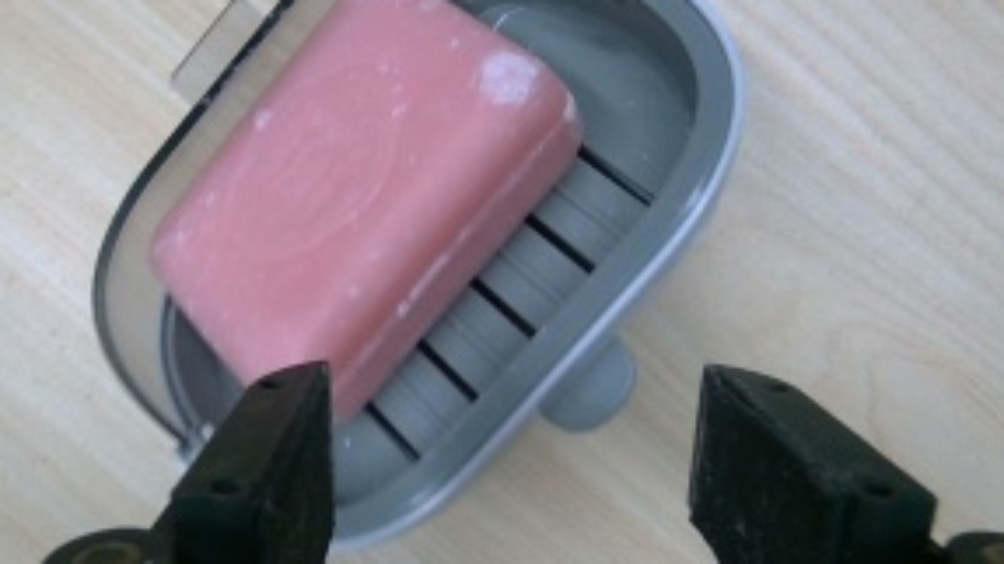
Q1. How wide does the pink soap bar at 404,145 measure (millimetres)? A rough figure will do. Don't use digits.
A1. Sixty millimetres.

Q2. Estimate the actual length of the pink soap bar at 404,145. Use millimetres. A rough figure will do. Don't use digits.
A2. Eighty-eight millimetres.

